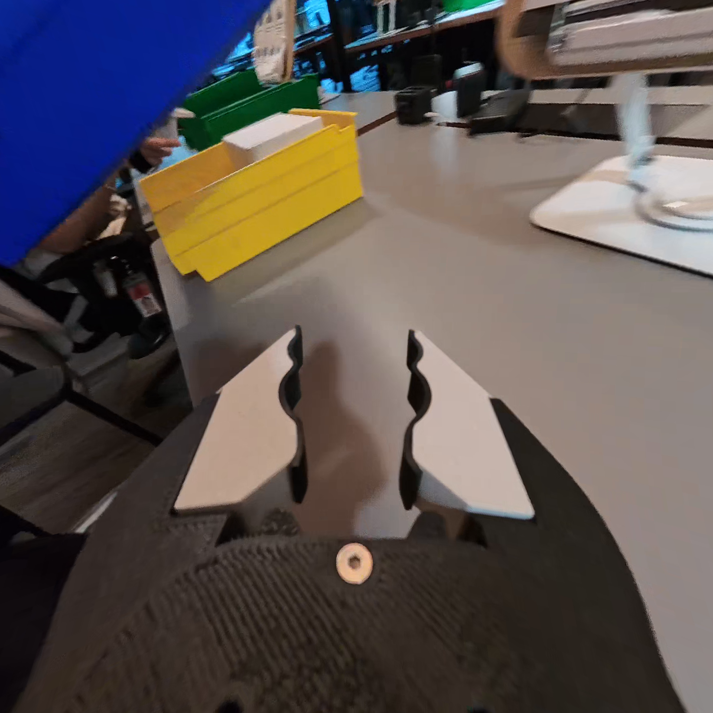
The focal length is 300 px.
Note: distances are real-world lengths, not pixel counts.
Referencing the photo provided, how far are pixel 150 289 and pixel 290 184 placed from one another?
2.287 feet

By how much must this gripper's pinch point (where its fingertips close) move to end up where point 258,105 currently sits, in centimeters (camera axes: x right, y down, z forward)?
(-22.3, -55.8, 53.0)

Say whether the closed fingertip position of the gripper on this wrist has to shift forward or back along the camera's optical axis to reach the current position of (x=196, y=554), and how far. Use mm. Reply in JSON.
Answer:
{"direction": "back", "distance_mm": 98}

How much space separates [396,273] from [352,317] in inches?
2.95

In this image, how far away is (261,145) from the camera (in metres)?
0.37

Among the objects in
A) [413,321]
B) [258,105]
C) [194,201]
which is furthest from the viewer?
[258,105]

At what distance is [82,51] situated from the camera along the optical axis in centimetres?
16.1

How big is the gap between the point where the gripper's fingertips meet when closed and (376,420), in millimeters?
90

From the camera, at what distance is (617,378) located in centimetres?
19.1

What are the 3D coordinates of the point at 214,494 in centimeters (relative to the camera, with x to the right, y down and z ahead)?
(-3.0, 2.9, 6.4)

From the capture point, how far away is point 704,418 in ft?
0.54

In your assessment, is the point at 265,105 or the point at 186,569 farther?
the point at 265,105

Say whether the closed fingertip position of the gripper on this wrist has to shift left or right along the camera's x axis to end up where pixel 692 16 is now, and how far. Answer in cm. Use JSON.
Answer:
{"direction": "right", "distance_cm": 17.2}

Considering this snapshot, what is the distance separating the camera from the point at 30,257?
76.2 centimetres

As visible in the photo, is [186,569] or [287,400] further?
[287,400]

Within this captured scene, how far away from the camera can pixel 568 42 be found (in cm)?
19.6

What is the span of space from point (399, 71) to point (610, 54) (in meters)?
3.05

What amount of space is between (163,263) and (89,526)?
1.382 feet

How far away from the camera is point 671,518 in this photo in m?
0.14

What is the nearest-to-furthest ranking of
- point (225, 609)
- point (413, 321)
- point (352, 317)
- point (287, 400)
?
point (225, 609) → point (287, 400) → point (413, 321) → point (352, 317)

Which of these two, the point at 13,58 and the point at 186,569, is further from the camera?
the point at 13,58

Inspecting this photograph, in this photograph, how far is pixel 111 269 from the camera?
2.660ft

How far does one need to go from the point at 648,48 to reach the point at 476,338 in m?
0.19

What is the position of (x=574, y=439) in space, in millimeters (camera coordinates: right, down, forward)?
(128, 49, 176)

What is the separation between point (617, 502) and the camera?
0.500 ft

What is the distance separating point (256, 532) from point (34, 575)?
1.019 feet

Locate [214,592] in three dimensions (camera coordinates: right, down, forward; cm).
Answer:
(-2.2, 3.6, 4.6)
